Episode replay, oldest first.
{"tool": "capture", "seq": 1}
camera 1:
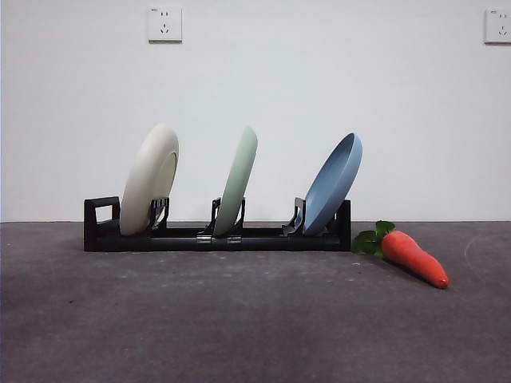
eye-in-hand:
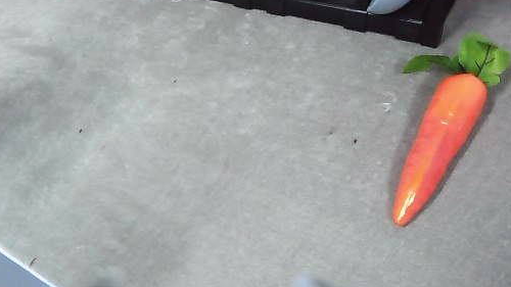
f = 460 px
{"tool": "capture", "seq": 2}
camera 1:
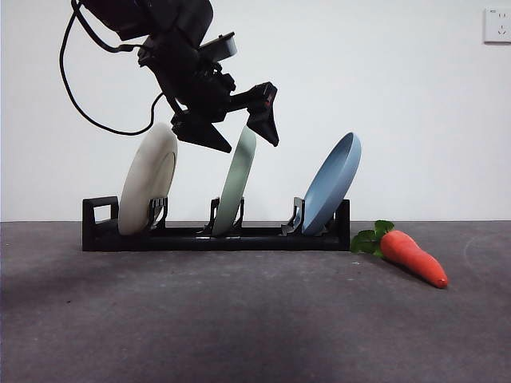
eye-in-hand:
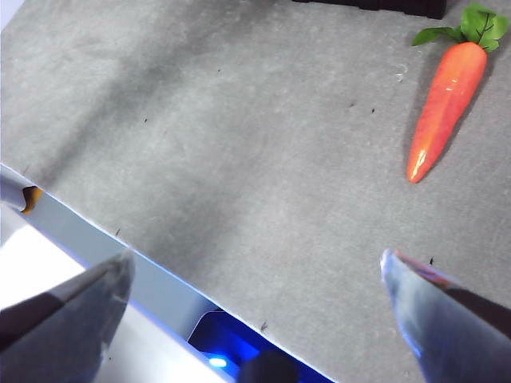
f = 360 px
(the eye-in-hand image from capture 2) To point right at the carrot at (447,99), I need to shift 16.9 cm right and 3.1 cm up.
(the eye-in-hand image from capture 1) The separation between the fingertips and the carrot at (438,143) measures 30.5 cm.
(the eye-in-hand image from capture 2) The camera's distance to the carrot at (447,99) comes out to 32.9 cm.
